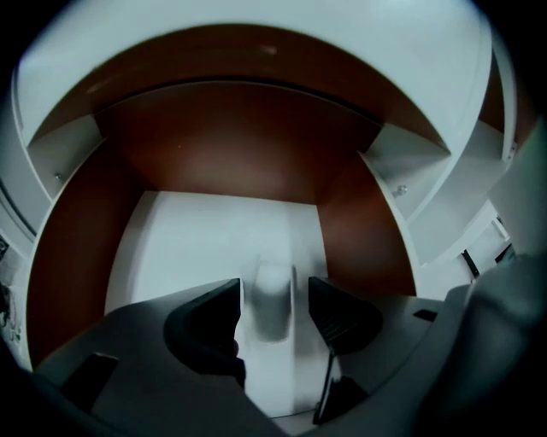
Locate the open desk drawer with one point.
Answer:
[189, 231]

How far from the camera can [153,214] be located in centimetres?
15.9

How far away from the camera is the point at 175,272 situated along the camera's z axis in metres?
0.128

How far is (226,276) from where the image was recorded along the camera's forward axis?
13.3cm

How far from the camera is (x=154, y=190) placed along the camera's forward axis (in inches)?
6.83

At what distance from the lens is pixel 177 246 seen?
14.4 centimetres

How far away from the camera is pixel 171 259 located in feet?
0.442
